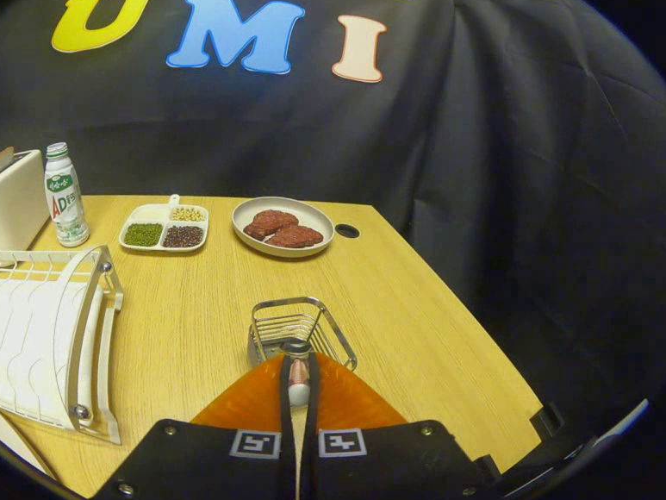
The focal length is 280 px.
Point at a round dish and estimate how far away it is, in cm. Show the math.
Location: (310, 216)
Edge pixels: (232, 216), (332, 238)
Apparent span = √((332 - 232)² + (238 - 216)²) = 102 px
Real span ≈ 20.9 cm
Distance = focal length · real span / apparent span = 280 · 20.9 / 102 = 57.4 cm
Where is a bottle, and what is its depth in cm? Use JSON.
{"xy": [73, 216], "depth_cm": 34.9}
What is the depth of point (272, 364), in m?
0.125
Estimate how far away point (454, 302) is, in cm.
46.4
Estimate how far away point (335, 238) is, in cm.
60.7
